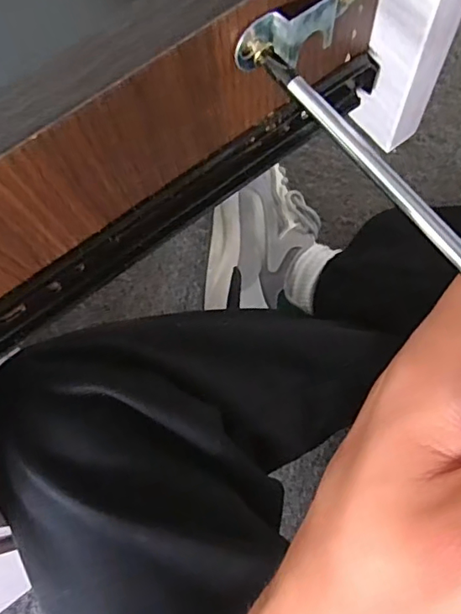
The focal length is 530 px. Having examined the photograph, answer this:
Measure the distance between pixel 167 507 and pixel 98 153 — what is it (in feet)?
0.715

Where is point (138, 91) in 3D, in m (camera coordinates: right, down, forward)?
(-0.022, -0.053, 0.134)

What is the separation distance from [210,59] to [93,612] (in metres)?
0.287

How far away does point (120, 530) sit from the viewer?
0.289m

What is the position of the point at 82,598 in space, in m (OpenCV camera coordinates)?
(-0.081, 0.160, 0.291)

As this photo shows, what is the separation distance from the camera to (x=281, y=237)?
547 millimetres

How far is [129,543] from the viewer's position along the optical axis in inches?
11.41

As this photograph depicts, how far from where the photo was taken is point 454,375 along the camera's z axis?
0.111m

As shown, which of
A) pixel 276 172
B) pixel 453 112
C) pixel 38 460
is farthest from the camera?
pixel 453 112

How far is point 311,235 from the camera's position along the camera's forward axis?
560mm

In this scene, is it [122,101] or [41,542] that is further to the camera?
[41,542]

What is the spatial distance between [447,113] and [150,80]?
25.38 inches

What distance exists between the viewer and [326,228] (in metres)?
0.638

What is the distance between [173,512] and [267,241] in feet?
1.026

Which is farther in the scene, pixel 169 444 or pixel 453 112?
pixel 453 112

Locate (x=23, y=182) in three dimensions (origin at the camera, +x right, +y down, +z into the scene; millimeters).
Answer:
(-50, -30, 134)

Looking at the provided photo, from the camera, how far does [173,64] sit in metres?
0.134

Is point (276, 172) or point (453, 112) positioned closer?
point (276, 172)

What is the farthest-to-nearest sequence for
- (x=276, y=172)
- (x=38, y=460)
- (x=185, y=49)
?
(x=276, y=172), (x=38, y=460), (x=185, y=49)

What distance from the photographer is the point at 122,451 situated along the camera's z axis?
293 millimetres

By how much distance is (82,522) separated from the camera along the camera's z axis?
0.935ft

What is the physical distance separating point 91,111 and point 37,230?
0.126 feet

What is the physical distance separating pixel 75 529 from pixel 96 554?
1.9 cm
